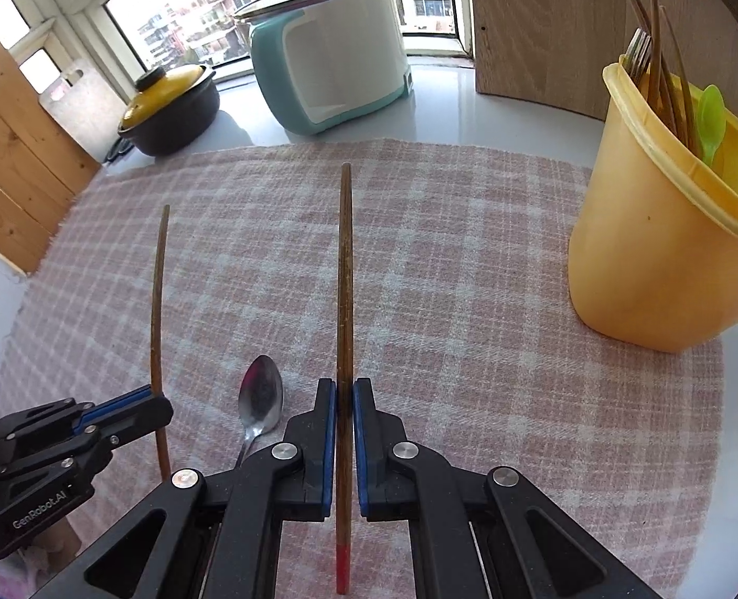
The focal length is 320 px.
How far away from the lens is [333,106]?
277mm

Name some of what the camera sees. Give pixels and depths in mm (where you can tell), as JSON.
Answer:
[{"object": "yellow lid", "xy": [161, 91], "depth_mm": 296}, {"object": "metal spoon", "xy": [260, 396], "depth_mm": 184}, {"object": "yellow utensil holder", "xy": [665, 229]}]

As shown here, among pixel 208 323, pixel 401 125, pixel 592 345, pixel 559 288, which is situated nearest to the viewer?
pixel 592 345

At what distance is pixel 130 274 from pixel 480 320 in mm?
328

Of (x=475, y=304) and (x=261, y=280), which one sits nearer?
(x=475, y=304)

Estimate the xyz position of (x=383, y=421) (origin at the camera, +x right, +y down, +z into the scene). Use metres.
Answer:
(0.005, 0.038, 0.096)

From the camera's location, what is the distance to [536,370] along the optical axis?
17.2 centimetres

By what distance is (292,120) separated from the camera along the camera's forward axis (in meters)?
0.259

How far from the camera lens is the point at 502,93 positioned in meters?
0.293

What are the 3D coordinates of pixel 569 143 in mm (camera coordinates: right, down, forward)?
(204, -156, 251)

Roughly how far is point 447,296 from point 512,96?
0.275 metres

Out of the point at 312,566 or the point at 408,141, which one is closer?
the point at 312,566

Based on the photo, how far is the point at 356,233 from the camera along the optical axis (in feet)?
0.773

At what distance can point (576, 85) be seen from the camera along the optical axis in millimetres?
245

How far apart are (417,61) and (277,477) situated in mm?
485

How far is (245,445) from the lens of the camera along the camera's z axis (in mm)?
179

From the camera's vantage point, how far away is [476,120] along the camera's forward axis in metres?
0.281

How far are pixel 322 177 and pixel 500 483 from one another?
267 mm
